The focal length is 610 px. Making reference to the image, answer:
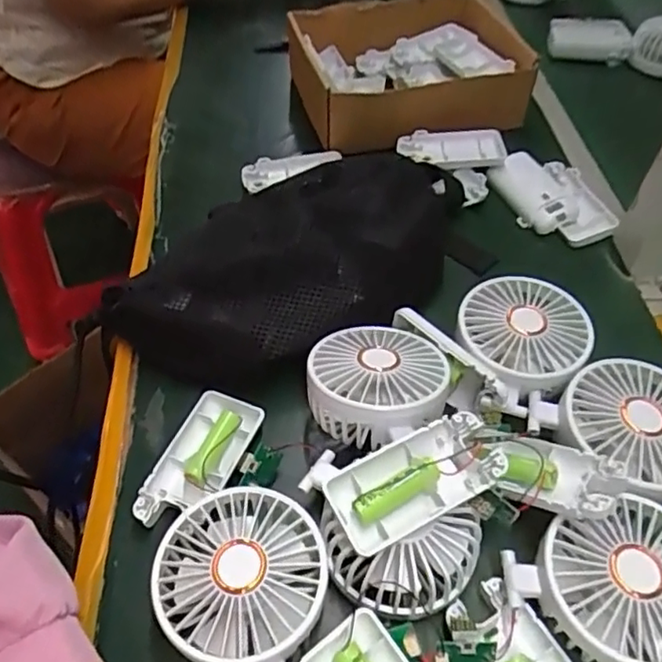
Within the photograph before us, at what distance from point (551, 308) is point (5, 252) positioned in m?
0.95

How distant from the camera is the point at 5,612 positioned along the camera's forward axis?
10.52 inches

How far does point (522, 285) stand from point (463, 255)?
0.08 m

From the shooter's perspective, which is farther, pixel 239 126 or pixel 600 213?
pixel 239 126

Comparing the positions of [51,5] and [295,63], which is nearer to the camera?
[295,63]

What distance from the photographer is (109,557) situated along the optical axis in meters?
0.35

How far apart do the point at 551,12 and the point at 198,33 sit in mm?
508

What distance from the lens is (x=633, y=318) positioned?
0.47 meters

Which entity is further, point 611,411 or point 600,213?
point 600,213

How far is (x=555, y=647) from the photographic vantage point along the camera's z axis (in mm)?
312

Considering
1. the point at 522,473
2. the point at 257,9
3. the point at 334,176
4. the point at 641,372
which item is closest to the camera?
the point at 522,473

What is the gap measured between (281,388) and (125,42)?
613 mm

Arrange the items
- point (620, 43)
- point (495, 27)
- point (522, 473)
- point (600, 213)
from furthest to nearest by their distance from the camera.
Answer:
point (620, 43) > point (495, 27) > point (600, 213) > point (522, 473)

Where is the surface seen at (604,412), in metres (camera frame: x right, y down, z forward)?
(0.167, 0.050, 0.372)

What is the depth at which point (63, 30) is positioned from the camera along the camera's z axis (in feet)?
2.55

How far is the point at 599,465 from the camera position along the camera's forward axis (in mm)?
336

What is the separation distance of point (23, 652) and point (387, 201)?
13.44 inches

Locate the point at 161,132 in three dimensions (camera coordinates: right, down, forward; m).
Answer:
(-0.169, -0.197, 0.607)

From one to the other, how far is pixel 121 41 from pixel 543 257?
0.62m

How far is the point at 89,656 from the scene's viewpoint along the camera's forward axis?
11.27 inches

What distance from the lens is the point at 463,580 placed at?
0.33 m

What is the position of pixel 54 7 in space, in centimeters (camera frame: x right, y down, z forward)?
(-34.5, -40.4, 76.1)

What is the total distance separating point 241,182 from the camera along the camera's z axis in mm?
554
